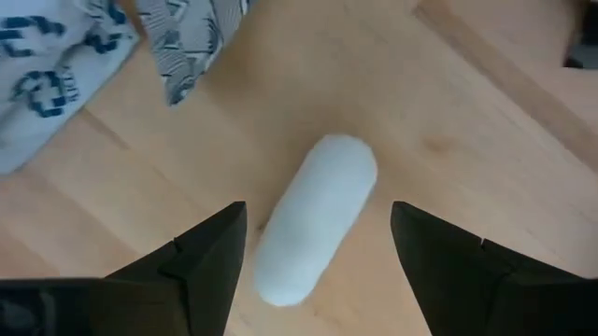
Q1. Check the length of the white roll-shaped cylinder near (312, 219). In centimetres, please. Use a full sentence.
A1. The estimated length of the white roll-shaped cylinder near (312, 219) is 8.5 cm.

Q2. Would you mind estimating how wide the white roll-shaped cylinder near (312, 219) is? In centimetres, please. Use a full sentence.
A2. The true width of the white roll-shaped cylinder near (312, 219) is 3.3 cm.

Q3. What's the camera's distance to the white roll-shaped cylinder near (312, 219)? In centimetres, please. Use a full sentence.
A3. Relative to the camera, the white roll-shaped cylinder near (312, 219) sits at a depth of 13.1 cm.

